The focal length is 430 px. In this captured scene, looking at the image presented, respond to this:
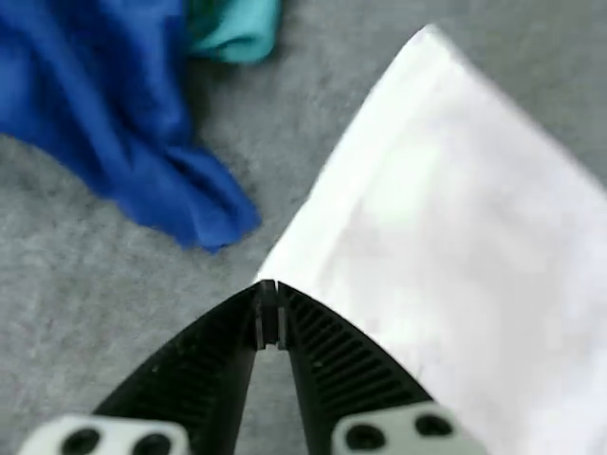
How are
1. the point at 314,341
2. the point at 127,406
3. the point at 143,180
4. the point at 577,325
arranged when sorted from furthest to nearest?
1. the point at 577,325
2. the point at 143,180
3. the point at 314,341
4. the point at 127,406

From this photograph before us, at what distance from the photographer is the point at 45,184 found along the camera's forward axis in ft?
0.62

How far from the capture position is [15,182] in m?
0.19

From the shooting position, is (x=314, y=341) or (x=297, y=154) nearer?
(x=314, y=341)

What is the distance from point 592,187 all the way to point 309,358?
19.3 centimetres

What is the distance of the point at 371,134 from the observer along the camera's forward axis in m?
0.20

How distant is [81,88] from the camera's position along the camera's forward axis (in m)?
0.13

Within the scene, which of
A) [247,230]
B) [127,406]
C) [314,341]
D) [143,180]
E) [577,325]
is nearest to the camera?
[127,406]

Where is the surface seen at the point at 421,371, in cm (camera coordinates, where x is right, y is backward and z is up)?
(6.4, -21.5, -7.4)

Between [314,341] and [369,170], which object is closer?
[314,341]

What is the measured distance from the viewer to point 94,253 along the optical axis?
194 mm

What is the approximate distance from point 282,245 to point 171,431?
0.13 m

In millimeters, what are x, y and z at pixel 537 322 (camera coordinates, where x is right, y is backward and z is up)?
(124, -220, -51)

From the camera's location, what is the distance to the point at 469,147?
20.6 centimetres

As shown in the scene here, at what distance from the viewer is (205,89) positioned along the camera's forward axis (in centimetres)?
19.0

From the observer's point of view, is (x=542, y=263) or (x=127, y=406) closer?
(x=127, y=406)

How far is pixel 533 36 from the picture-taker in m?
0.20

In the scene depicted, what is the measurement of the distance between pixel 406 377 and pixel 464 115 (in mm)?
154

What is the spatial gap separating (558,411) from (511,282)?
0.249 feet

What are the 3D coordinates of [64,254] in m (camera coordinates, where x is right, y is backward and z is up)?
(-0.101, -0.193, -0.015)

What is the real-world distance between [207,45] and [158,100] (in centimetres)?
3.5

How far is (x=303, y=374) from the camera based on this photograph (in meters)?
0.09

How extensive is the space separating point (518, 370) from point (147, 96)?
0.22m
